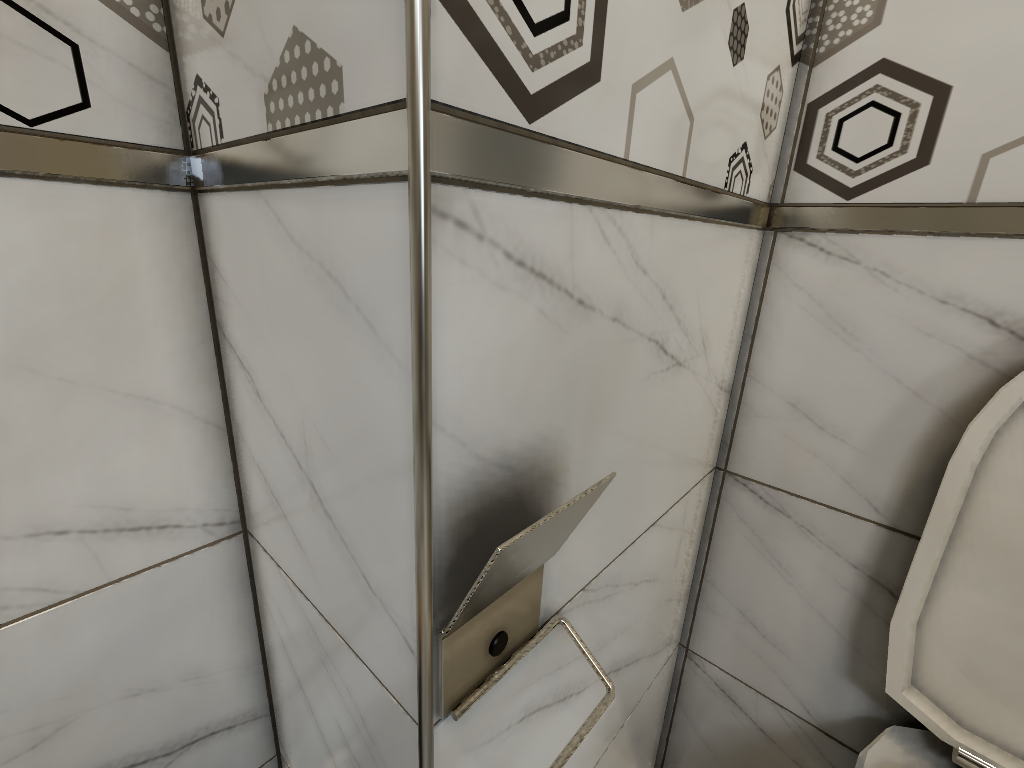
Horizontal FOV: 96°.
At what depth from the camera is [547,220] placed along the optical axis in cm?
24.1

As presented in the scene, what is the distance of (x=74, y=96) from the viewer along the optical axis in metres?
0.291

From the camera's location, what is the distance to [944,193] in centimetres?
41.9

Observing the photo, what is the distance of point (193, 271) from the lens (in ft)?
1.178

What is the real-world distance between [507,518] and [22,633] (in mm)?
370

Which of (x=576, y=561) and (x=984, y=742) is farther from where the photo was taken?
(x=984, y=742)

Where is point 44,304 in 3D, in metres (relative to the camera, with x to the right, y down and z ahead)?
(-0.306, -0.052, 0.303)

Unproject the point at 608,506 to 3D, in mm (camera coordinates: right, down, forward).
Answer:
(81, 102, 386)

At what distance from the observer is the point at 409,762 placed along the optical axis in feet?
0.961

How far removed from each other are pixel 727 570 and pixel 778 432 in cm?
21.2

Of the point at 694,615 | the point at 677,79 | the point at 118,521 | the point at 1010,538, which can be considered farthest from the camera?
the point at 694,615

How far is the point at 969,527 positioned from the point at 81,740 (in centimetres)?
78.7

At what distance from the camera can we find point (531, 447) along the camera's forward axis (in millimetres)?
280

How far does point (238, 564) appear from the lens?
44.2 cm

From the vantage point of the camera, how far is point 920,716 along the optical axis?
1.491 feet

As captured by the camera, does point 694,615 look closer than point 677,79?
No

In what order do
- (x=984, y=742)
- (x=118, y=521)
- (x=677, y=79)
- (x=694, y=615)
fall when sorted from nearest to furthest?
(x=677, y=79), (x=118, y=521), (x=984, y=742), (x=694, y=615)

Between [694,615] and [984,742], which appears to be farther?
[694,615]

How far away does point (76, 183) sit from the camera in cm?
30.1

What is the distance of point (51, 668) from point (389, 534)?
33.1 cm

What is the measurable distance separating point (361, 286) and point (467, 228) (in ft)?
0.196

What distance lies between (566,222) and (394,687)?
11.67 inches

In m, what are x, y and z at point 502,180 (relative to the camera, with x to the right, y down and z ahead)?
(-0.004, -0.092, 0.208)
